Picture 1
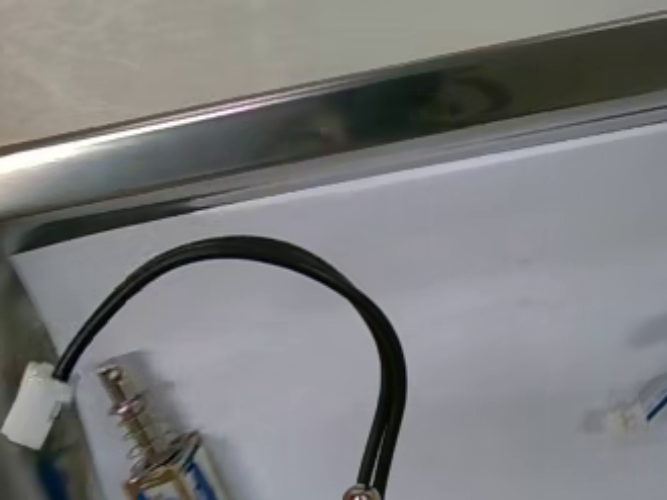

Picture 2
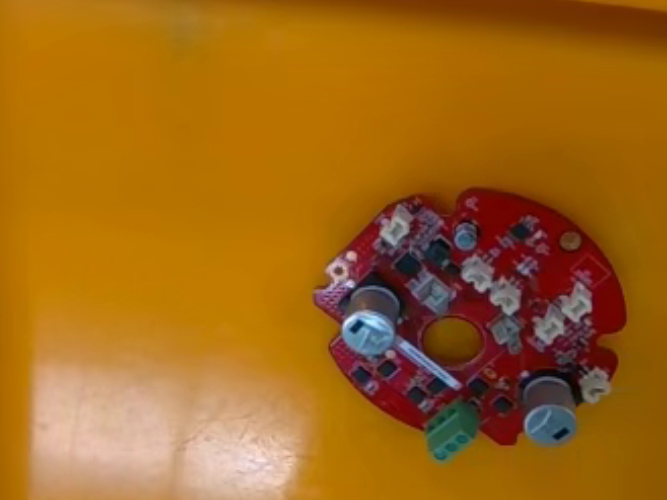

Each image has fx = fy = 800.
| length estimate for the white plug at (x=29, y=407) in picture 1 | 0.6 inches |
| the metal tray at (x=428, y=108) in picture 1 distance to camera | 5.3 inches |
